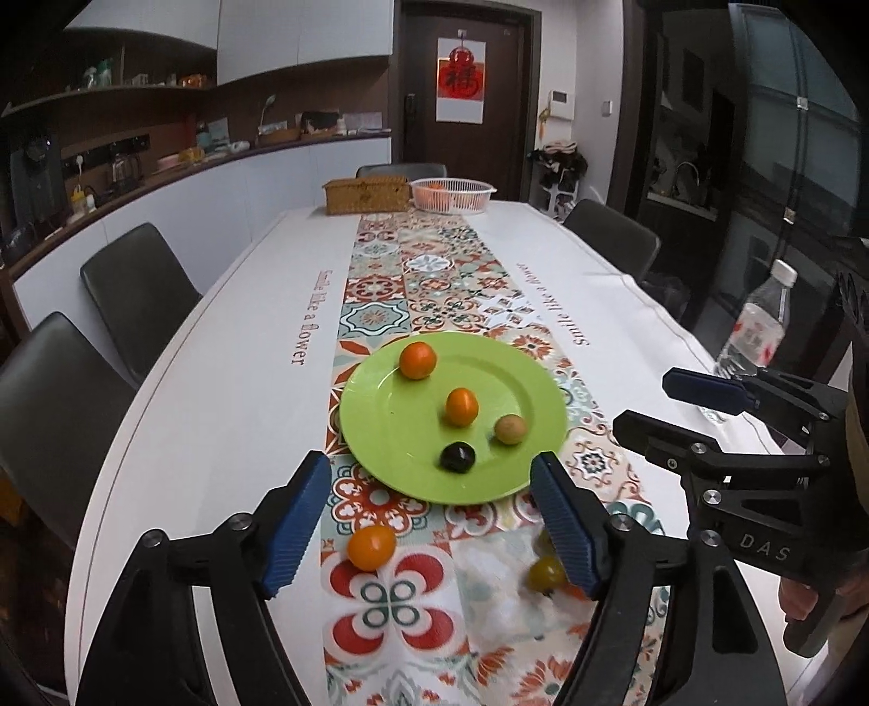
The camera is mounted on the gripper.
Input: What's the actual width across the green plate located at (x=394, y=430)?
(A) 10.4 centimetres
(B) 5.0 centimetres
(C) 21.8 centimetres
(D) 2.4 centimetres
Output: C
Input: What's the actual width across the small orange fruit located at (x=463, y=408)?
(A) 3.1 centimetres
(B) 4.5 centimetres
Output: A
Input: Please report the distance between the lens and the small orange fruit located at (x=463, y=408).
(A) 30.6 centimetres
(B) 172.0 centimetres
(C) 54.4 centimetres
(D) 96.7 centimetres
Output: A
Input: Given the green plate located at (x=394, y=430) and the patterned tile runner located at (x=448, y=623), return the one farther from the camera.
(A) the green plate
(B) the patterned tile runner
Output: A
